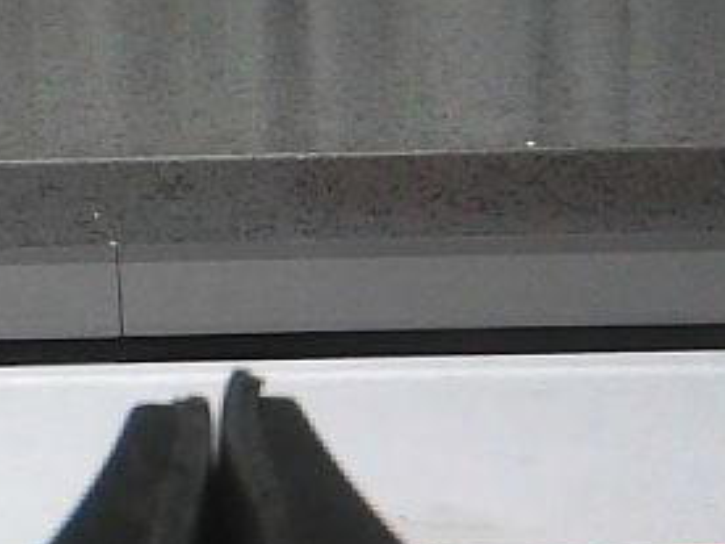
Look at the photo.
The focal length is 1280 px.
Prompt: What depth does the camera see the spot at (45, 474) at?
Response: about 49.3 centimeters

Prompt: What depth does the camera see the spot at (697, 324) at?
Response: about 60.5 centimeters

Prompt: What depth does the camera see the spot at (439, 214) at?
Response: about 55.9 centimeters

Prompt: What depth does the camera see the spot at (615, 172) at?
Response: about 55.8 centimeters

